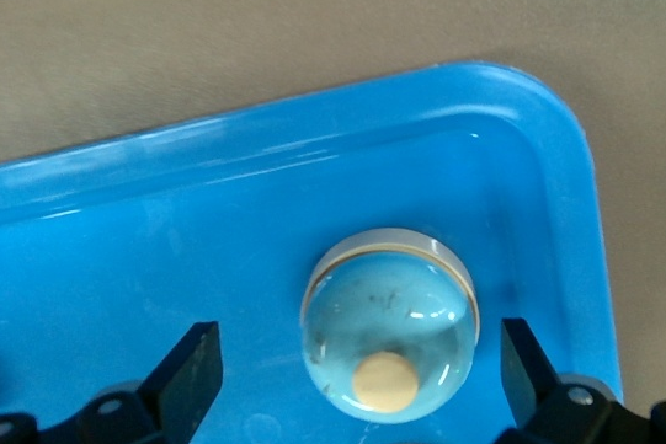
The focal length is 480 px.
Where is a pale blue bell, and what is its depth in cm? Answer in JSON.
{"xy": [389, 332], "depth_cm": 14.5}
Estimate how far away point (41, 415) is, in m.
0.20
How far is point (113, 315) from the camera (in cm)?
19.2
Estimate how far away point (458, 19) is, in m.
0.16
